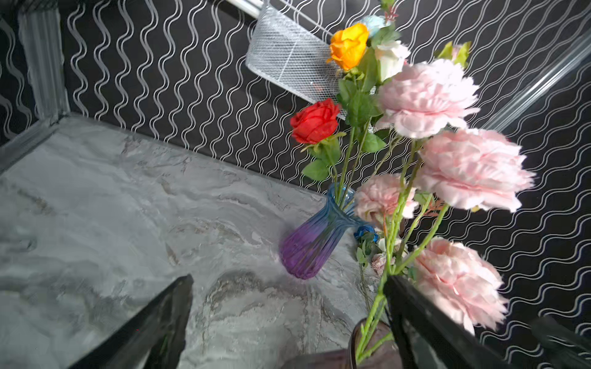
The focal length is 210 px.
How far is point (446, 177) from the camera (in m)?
0.17
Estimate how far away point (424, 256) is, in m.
0.21
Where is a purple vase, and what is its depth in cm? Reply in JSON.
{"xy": [306, 247], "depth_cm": 45.6}
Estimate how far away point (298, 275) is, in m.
0.48
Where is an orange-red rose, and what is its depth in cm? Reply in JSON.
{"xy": [315, 123], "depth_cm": 30.1}
